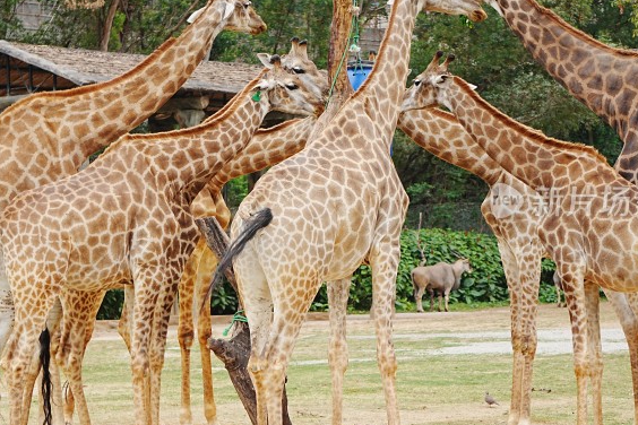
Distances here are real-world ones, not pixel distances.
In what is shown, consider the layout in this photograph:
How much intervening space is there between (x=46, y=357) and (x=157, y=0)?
73.9ft

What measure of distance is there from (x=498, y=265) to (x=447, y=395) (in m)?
16.8

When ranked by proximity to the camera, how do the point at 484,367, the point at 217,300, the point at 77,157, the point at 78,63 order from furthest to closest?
the point at 217,300 → the point at 78,63 → the point at 484,367 → the point at 77,157

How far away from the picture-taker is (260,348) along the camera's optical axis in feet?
24.2

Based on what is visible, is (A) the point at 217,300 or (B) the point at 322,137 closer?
(B) the point at 322,137

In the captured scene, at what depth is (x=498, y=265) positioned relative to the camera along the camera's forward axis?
28.6m

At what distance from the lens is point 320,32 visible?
102 ft

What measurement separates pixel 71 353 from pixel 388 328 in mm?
2540

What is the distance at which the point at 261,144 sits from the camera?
10077 millimetres

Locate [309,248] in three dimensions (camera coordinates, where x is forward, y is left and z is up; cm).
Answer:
(748, 7, -24)

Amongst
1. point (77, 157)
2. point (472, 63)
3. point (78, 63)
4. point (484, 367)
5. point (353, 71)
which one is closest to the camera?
point (77, 157)

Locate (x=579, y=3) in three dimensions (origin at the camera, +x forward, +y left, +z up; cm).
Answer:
(2807, -657, 526)

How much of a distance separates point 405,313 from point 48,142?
17.2 meters

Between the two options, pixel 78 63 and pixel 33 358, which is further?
pixel 78 63

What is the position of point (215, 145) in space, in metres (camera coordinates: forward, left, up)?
(8.90, 0.83, 0.54)

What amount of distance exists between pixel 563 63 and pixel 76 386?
4.84 meters

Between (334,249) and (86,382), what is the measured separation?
22.6 feet

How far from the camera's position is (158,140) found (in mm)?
8767

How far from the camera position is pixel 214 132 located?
894cm

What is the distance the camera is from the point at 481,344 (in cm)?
1774

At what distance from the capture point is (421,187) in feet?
110

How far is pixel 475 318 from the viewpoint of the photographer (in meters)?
23.8

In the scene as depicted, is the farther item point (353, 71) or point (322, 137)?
point (353, 71)
